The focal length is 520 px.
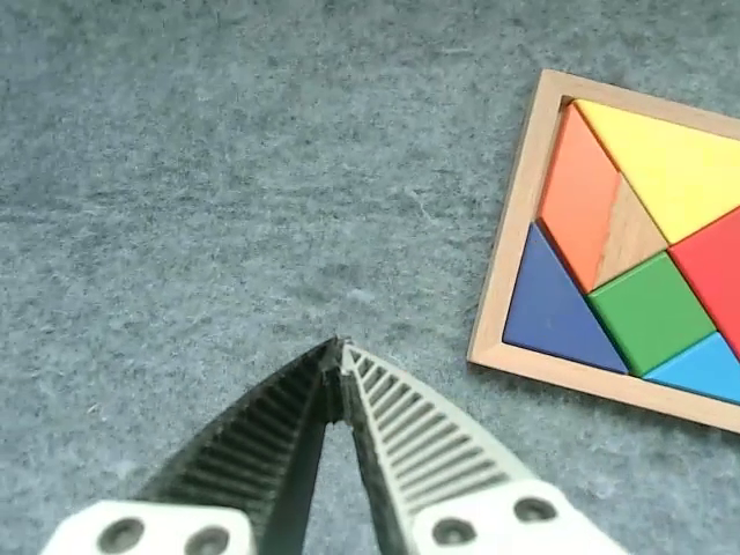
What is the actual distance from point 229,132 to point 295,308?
76 mm

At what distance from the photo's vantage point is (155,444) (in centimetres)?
19.2

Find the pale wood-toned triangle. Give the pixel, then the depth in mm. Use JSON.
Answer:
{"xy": [630, 231], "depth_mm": 199}

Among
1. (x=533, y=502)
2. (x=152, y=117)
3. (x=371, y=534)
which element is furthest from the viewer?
(x=152, y=117)

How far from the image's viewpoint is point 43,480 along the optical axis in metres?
0.191

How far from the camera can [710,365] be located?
0.192 metres

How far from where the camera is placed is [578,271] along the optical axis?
0.197 meters

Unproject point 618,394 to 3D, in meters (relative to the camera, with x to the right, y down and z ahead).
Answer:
(0.091, 0.042, 0.191)

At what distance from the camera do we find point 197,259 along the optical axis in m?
0.204

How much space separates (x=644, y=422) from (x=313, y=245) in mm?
142

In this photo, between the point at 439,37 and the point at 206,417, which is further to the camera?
the point at 439,37

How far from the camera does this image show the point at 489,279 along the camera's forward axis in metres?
0.197

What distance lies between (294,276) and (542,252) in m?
0.096

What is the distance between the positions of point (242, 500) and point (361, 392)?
35mm

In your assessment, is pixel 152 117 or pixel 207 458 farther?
pixel 152 117

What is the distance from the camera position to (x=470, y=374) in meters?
0.200

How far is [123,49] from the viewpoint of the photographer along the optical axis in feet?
0.705

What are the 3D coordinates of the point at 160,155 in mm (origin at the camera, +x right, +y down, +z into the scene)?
(-83, -49, 209)
